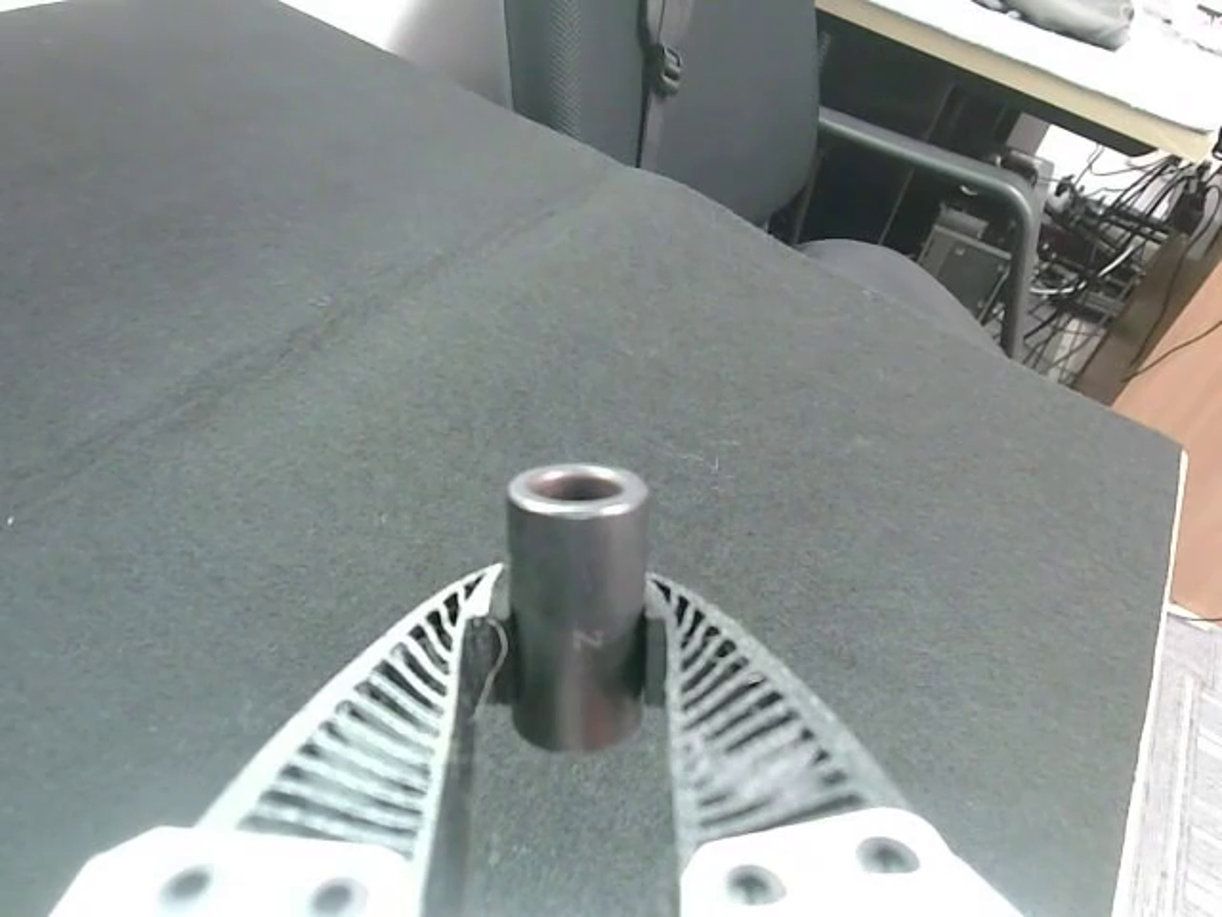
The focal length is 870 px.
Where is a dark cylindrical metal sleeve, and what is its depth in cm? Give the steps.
Pixel: (577, 602)
Opposite edges: (577, 463), (577, 749)
Size in pixels = 749 − 463 = 286 px
True size ≈ 4.0 cm
Distance from the camera = focal length × true size / size in pixels = 870 × 4.0 / 286 = 12.2 cm
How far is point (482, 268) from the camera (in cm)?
42.3
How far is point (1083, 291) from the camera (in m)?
1.85
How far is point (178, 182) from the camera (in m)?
0.43
